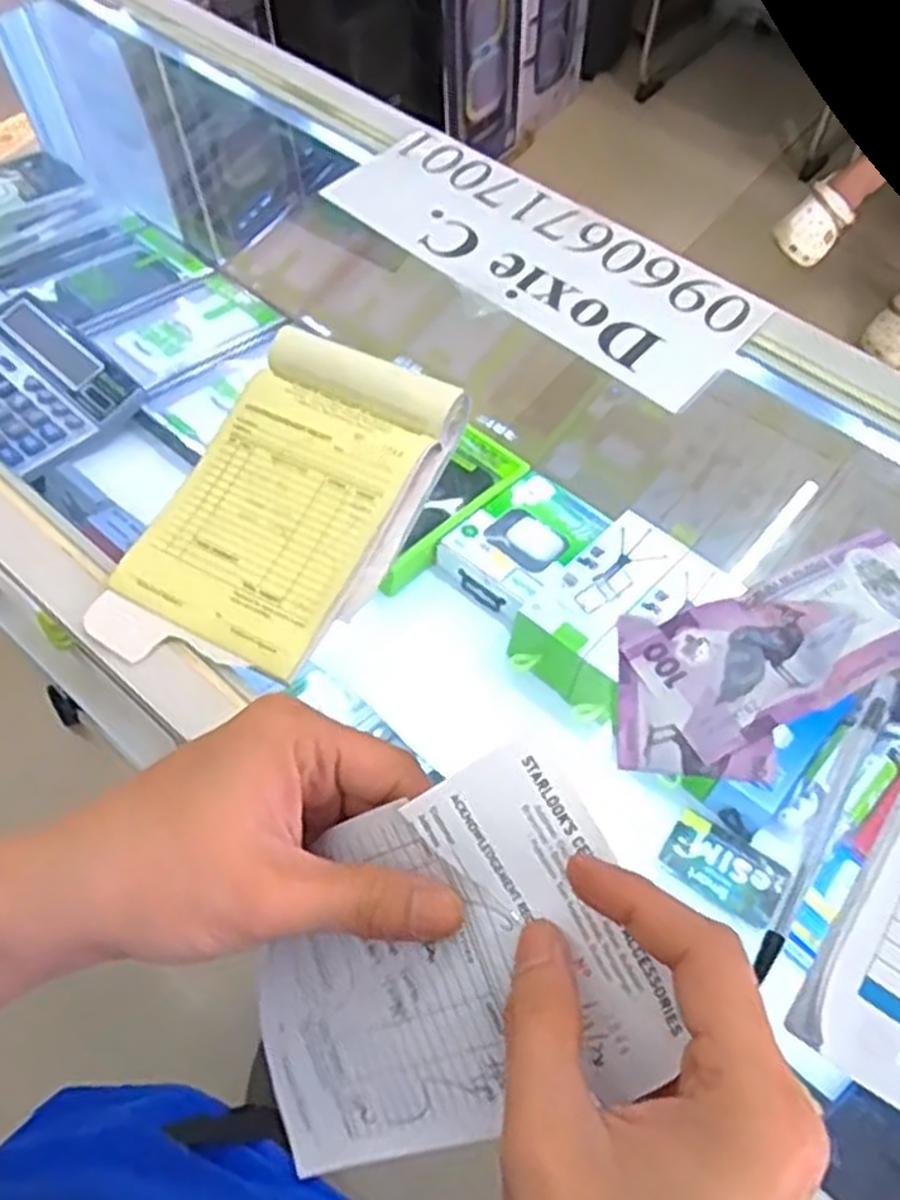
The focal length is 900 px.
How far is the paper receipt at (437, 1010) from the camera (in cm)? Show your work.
Opposite edges: (272, 1085), (671, 976)
Actual span ≈ 13.5 cm
Apparent span = √((671 - 272)² + (1085 - 976)²) = 414 px
Depth = focal length · actual span / apparent span = 900 · 13.5 / 414 = 29.3 cm
